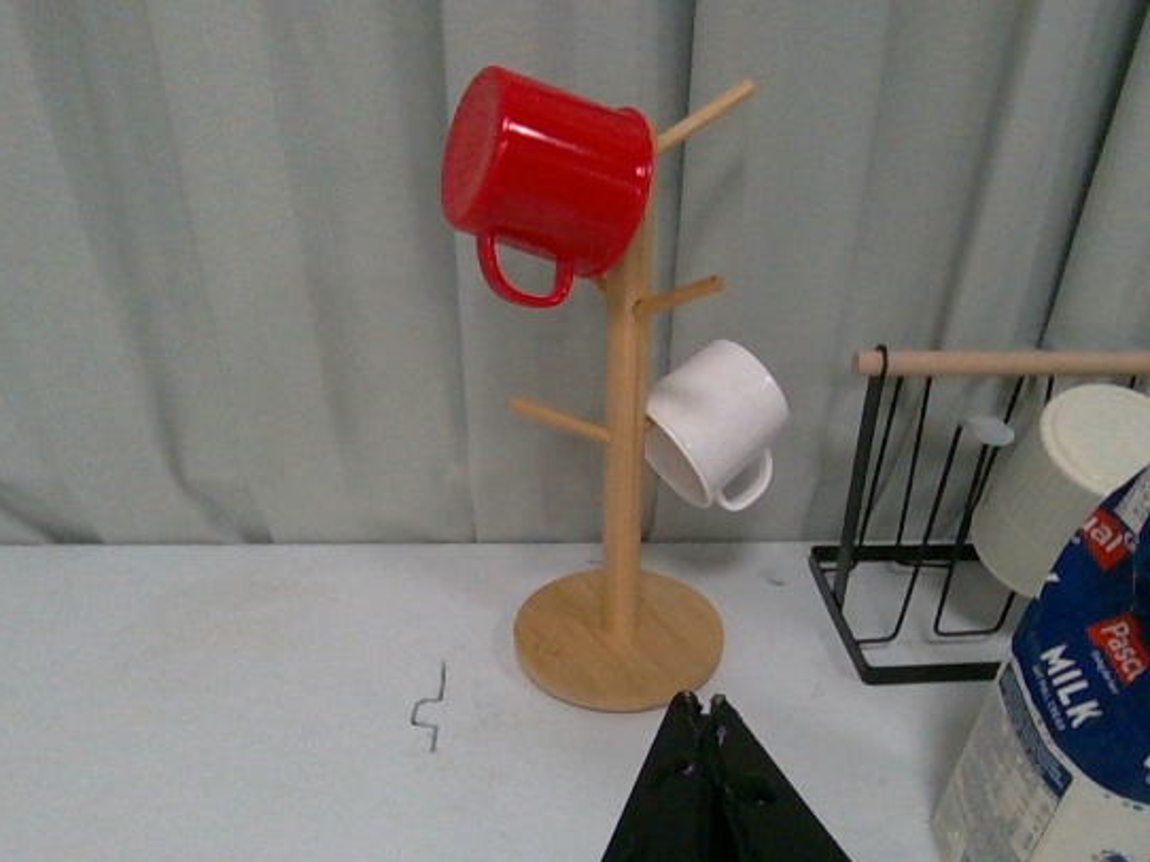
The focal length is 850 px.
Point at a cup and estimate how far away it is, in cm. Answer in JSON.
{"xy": [548, 170], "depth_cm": 33.0}
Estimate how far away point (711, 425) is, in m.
0.44
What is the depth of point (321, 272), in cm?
47.0
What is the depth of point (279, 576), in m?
0.57
